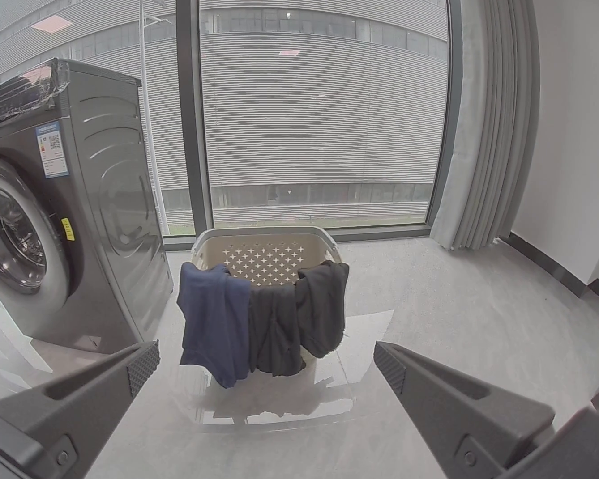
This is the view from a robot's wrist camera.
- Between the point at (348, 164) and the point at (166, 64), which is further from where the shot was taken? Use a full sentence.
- Of the point at (166, 64) and the point at (348, 164), the camera is farther from the point at (348, 164).
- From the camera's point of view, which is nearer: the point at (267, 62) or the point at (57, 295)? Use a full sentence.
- Comparing how far the point at (267, 62) and the point at (57, 295) are from the camera, the nearer is the point at (57, 295).
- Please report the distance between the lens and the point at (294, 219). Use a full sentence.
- The point at (294, 219) is at a depth of 53.4 in.
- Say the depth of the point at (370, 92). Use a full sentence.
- Along the camera's viewing axis, the point at (370, 92) is 43.5 in out.
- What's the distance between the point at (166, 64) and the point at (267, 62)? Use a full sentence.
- The point at (166, 64) and the point at (267, 62) are 18.9 in apart.
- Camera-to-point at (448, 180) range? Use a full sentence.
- The point at (448, 180) has a depth from the camera of 48.7 in.
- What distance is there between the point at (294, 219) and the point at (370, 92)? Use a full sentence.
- The point at (370, 92) lies at a distance from the point at (294, 219) of about 32.4 in.
